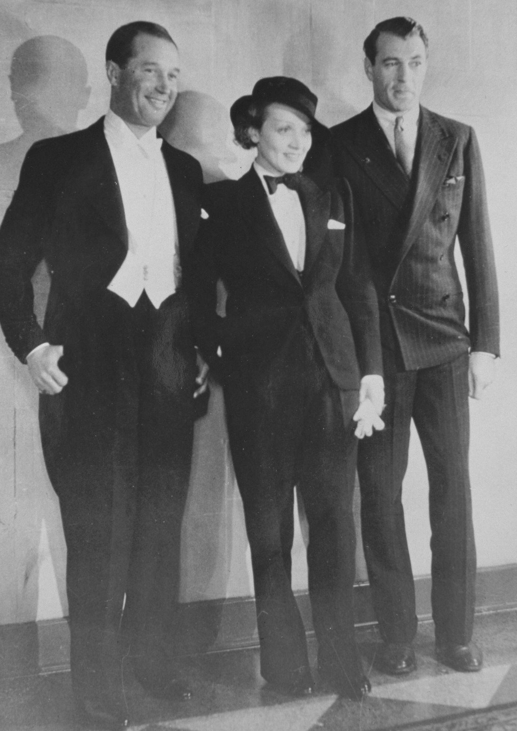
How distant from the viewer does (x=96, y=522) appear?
6.73ft

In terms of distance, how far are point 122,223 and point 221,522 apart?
1.06m

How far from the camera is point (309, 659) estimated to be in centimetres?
237

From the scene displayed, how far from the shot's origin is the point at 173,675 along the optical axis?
2201 mm

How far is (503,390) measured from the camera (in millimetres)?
2723

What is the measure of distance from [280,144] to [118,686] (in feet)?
5.45

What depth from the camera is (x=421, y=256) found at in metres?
2.33

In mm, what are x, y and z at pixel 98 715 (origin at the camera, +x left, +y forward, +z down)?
(449, 2008, 985)

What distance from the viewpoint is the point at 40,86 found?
2.17 m

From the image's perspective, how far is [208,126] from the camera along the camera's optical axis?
2.35 m

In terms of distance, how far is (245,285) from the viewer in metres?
2.18

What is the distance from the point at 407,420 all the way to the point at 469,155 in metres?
0.92

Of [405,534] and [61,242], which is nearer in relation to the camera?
[61,242]

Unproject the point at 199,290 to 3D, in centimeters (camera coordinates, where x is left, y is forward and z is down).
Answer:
(18, 216, -23)

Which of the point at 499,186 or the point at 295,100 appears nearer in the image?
the point at 295,100

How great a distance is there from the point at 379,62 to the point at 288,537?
1.57 meters

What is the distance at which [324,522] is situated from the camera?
85.6 inches

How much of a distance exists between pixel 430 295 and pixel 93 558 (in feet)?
4.37

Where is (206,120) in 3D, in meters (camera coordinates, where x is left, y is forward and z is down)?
(0.17, 2.34, -0.80)

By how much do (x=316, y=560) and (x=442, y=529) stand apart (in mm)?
487
